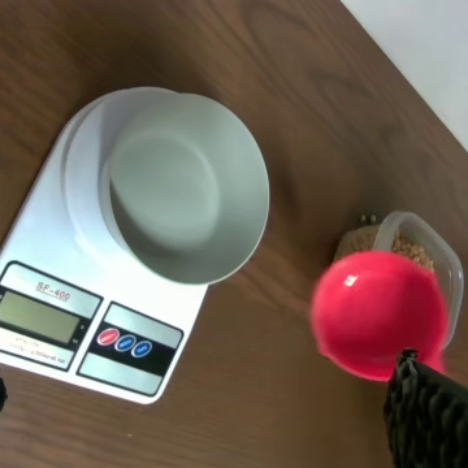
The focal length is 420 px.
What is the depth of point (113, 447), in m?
0.32
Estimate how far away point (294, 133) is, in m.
0.43
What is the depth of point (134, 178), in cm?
29.0
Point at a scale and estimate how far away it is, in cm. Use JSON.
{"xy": [78, 317], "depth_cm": 28.6}
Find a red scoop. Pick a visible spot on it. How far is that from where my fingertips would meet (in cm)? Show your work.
Where the fingertips would meet: at (194, 383), depth ~ 9.5 cm
Red scoop: at (378, 307), depth ~ 22.1 cm
Ahead = object depth - fingertip depth = 22.1 - 9.5 = 12.6 cm
Right of the fingertips ~ 9.6 cm
Down from the fingertips ~ 0.5 cm
Straight-line distance = sqrt(ahead**2 + right**2 + down**2) = sqrt(12.6**2 + 9.6**2 + 0.5**2) = 15.8 cm
